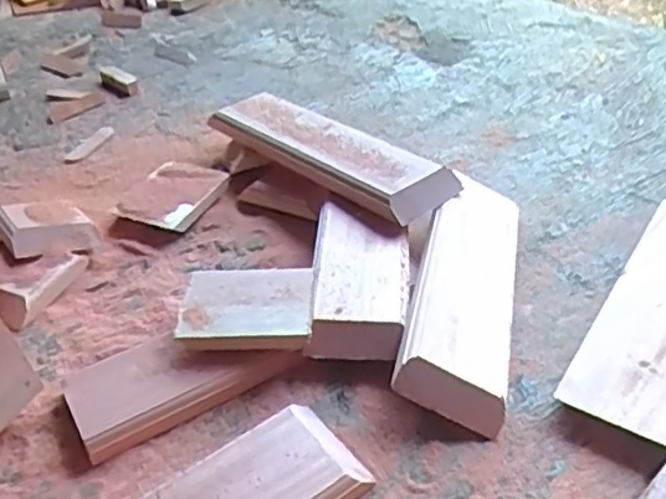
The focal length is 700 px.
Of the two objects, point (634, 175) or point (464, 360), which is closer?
point (464, 360)

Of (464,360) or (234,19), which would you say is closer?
(464,360)

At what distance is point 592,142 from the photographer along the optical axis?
108.5 cm

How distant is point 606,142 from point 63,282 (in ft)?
2.67

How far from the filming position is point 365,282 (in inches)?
30.12

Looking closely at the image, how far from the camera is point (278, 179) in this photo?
98.0 cm

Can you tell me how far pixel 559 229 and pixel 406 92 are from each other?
1.527ft

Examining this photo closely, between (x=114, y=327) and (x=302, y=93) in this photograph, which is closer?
(x=114, y=327)

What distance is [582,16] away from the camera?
1.51 m

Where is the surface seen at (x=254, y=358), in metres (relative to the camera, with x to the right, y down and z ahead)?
(-0.082, 0.113, 0.721)

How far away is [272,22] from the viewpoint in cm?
158.5

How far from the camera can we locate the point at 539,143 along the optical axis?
1.09 metres

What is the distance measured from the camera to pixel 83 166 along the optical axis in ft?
3.64

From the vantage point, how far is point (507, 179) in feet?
3.33

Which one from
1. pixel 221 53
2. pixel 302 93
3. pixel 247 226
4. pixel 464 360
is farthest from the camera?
pixel 221 53

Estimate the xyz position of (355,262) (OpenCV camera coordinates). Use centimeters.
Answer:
(2.6, 1.5, 79.4)

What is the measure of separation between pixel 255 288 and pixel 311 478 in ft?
0.78

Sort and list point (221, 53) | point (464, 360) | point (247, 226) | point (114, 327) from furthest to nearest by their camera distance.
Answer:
point (221, 53), point (247, 226), point (114, 327), point (464, 360)

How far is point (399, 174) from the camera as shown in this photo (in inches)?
34.16

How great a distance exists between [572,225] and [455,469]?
42.3 centimetres

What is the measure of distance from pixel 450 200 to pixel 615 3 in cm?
130.2

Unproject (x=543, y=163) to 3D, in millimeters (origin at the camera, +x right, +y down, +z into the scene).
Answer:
(316, -130, 1045)

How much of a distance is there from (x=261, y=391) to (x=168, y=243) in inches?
11.79
